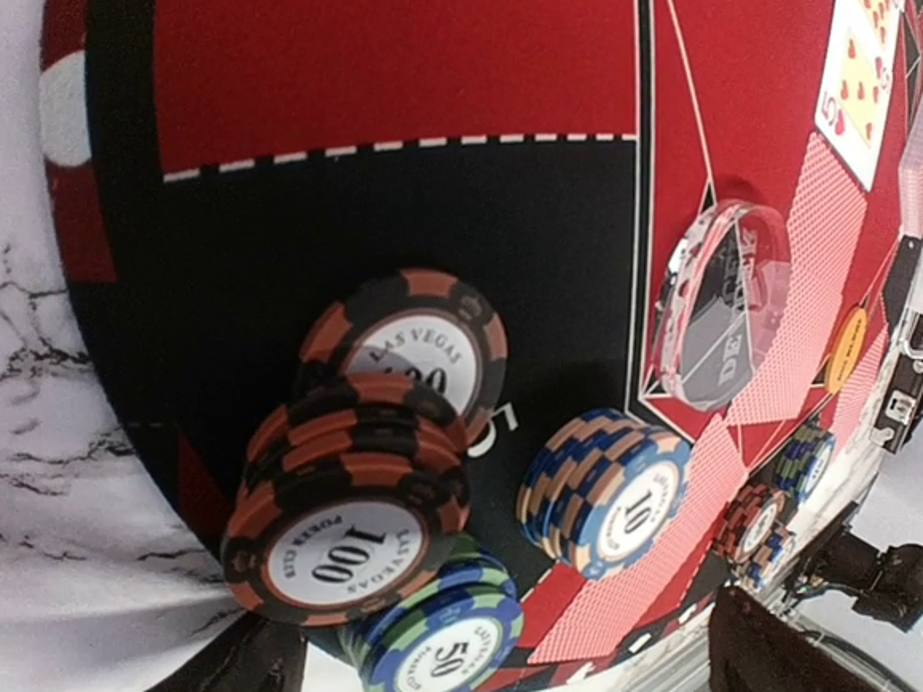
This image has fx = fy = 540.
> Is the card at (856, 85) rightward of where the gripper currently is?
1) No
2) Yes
2)
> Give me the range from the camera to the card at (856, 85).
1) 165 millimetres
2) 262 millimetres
1)
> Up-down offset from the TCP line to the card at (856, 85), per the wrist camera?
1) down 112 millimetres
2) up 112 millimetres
2)
